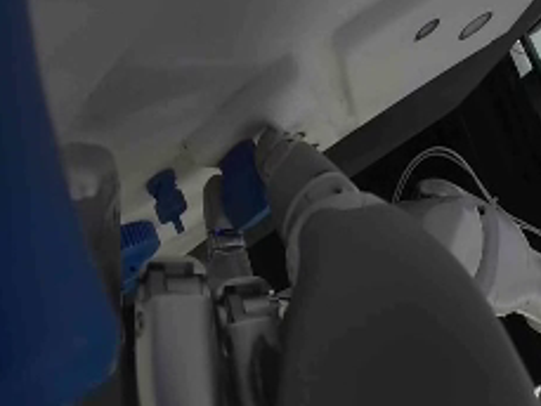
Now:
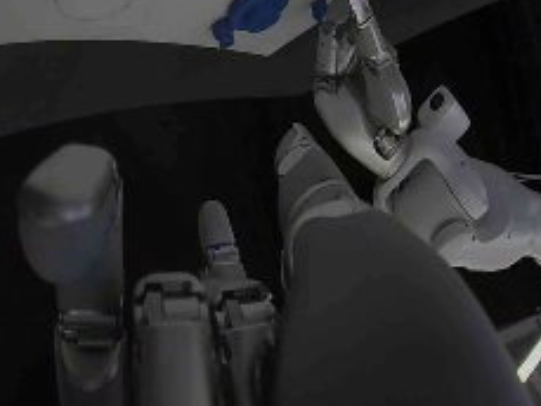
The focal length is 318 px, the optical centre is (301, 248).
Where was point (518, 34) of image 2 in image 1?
[450, 134]
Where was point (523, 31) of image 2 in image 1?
[454, 130]
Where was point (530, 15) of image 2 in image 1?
[459, 112]
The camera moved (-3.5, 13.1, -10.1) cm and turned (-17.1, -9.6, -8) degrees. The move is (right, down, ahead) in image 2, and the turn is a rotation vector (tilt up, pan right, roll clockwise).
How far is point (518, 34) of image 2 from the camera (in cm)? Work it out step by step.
In image 1: (450, 134)
Lens distortion: too large to triangulate
Depth by eye ≈ 114.0 cm
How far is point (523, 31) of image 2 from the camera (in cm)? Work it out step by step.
In image 1: (454, 130)
Lens distortion: too large to triangulate
Depth by eye ≈ 112.6 cm
